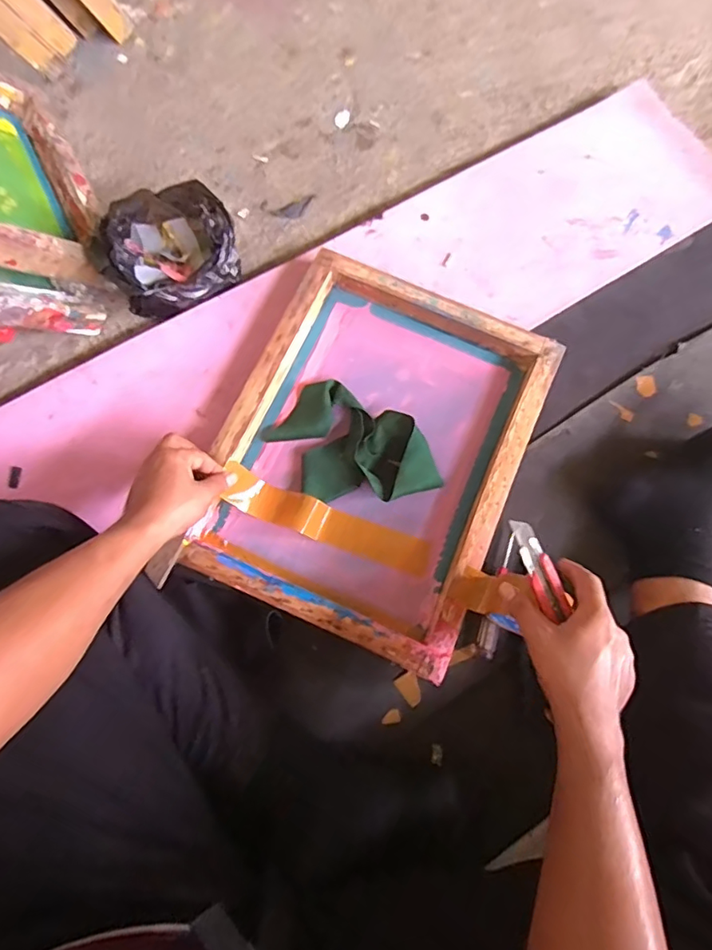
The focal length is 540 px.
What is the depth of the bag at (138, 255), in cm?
73.2
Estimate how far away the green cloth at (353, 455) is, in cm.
69.6
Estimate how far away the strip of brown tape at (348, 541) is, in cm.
65.3
